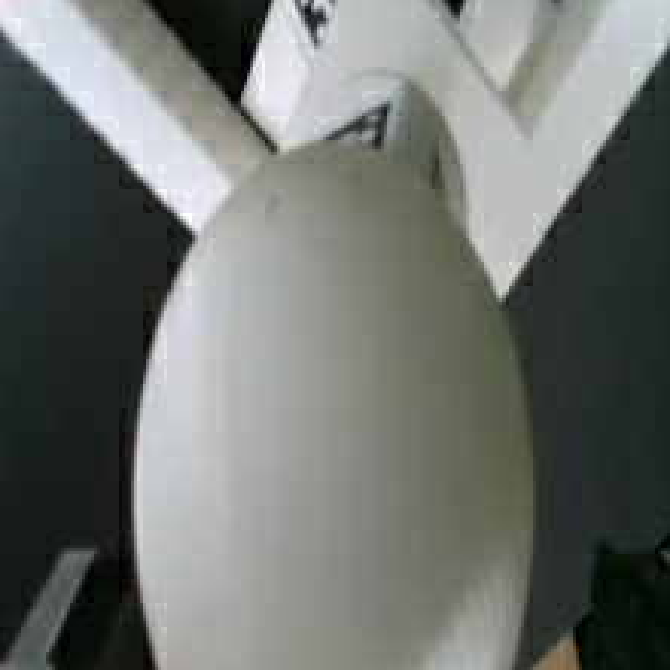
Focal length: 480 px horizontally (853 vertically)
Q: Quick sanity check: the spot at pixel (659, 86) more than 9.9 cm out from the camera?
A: Yes.
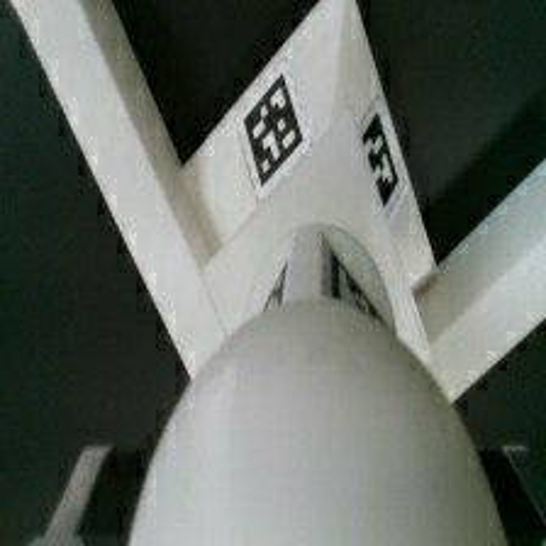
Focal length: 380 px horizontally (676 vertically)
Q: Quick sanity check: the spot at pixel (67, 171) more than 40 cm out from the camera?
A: No.
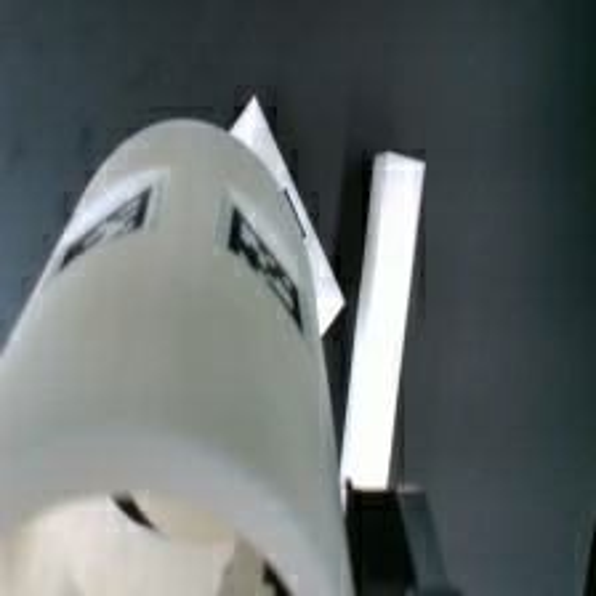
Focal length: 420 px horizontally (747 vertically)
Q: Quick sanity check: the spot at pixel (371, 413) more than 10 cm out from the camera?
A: Yes.
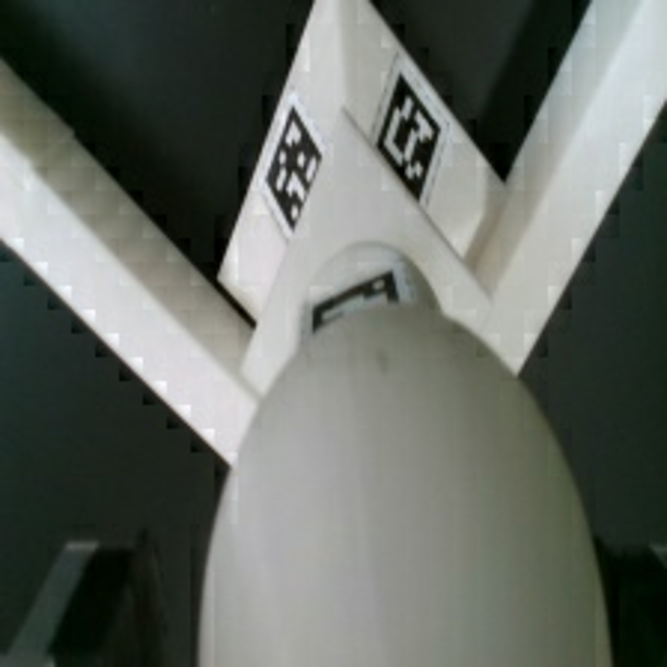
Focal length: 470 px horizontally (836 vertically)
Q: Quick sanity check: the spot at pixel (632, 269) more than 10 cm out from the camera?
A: Yes.
